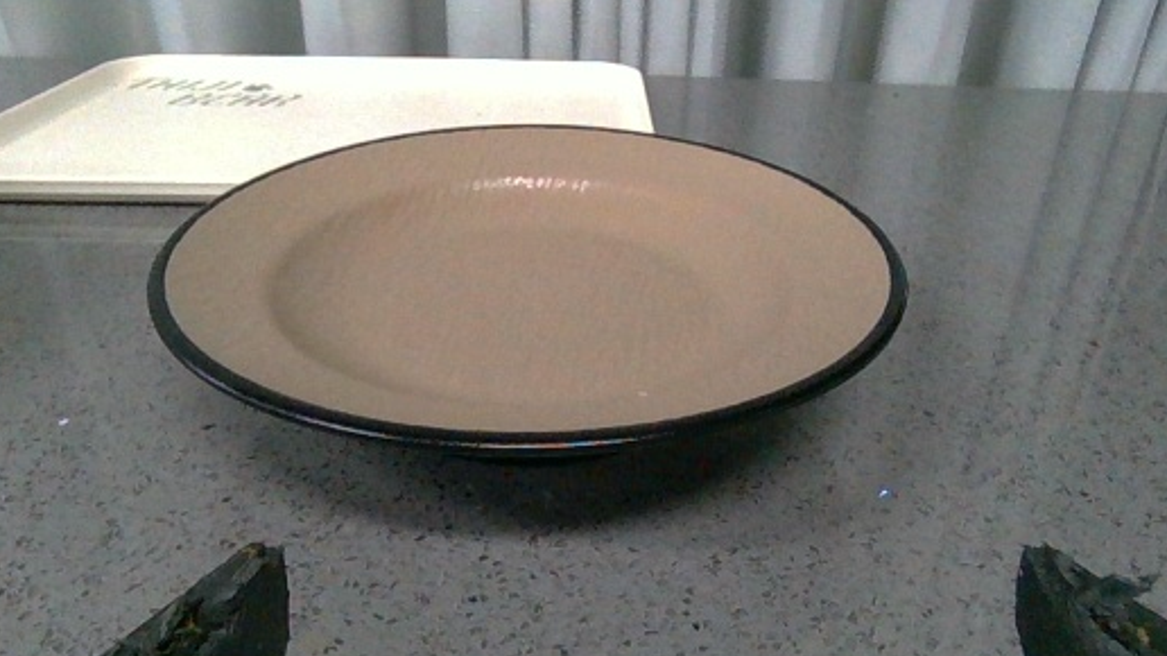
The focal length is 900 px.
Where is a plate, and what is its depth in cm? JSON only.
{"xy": [491, 290], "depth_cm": 32.0}
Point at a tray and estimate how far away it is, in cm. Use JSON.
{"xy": [159, 127], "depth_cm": 55.1}
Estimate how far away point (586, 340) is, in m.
0.29
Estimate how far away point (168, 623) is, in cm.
8.3
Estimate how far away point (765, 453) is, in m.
0.27
